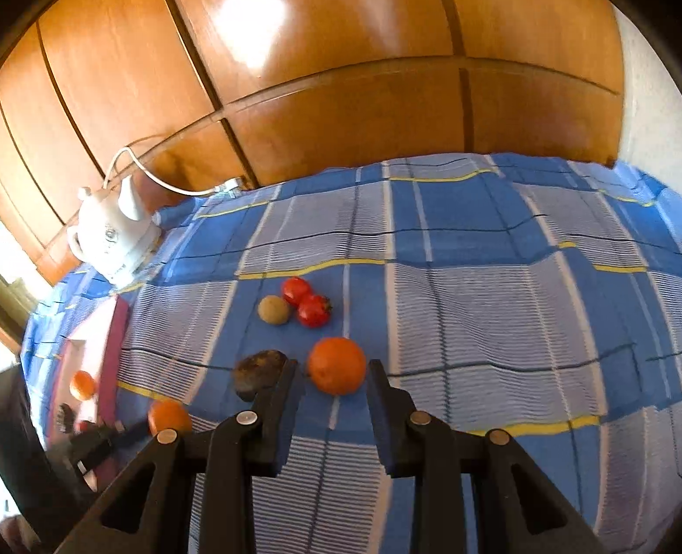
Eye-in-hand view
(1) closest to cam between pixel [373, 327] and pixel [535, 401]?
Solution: pixel [535, 401]
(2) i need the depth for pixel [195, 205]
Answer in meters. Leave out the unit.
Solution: 0.477
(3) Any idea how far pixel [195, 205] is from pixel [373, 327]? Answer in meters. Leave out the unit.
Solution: 0.462
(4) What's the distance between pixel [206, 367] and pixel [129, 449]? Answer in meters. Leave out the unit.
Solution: 0.109
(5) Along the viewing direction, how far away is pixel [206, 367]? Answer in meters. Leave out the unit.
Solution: 0.215
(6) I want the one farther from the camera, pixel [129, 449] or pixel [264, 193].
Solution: pixel [264, 193]
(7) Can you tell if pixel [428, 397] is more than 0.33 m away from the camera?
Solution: no
